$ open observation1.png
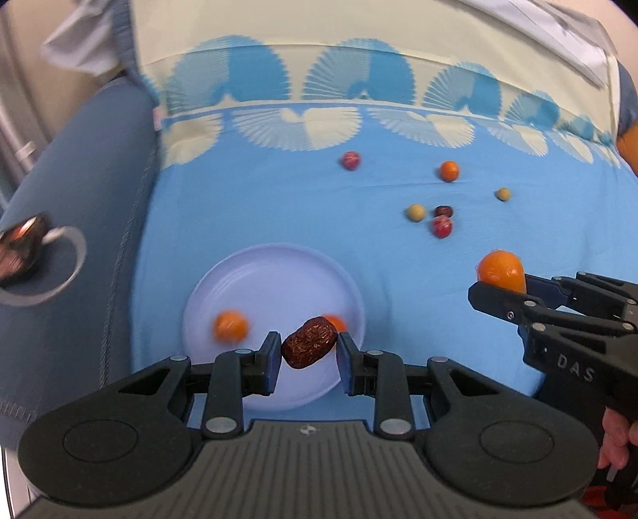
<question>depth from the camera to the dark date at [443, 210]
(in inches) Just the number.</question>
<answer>16.4</answer>
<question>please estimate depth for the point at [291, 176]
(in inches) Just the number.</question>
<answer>18.8</answer>
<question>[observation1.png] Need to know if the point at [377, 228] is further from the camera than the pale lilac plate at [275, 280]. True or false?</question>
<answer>true</answer>
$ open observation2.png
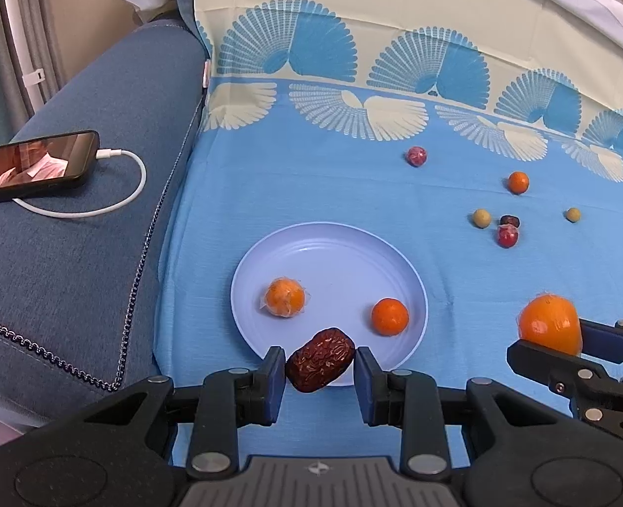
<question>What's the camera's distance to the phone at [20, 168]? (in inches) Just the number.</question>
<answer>9.1</answer>
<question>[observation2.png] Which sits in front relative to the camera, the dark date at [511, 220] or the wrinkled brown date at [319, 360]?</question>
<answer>wrinkled brown date</answer>
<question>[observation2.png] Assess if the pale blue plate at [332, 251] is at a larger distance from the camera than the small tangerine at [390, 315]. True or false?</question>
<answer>true</answer>
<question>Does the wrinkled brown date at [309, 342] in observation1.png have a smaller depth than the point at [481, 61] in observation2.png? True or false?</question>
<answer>true</answer>
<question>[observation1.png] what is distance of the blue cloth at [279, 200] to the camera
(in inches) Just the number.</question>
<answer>17.6</answer>
